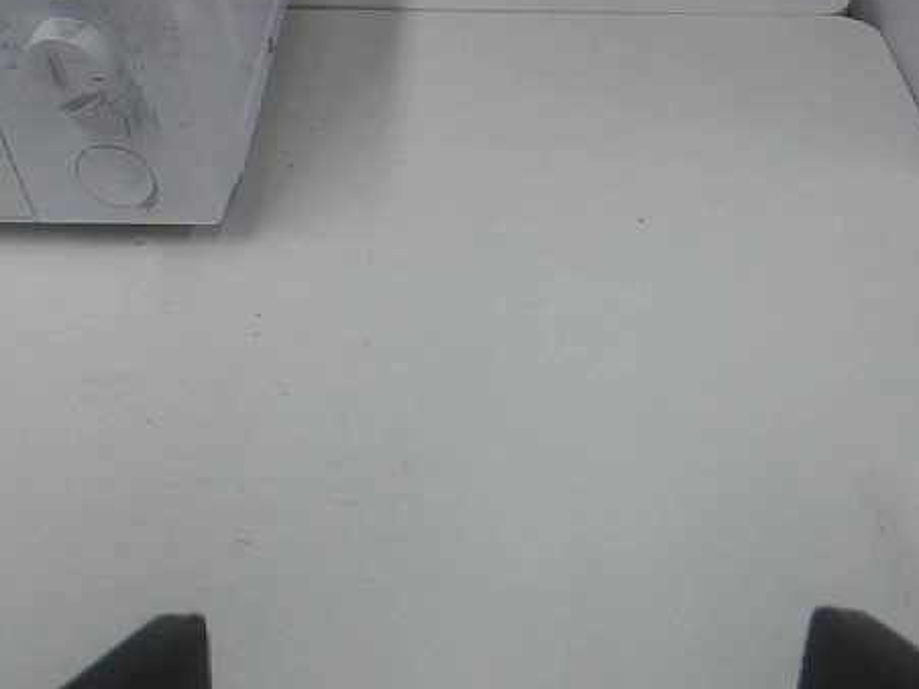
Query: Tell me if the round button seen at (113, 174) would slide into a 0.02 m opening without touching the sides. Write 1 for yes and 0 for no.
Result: 0
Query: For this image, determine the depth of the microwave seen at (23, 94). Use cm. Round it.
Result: approx. 46 cm
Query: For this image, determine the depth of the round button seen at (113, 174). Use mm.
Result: approx. 491 mm
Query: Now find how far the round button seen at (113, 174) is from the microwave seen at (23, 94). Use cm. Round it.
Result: approx. 5 cm
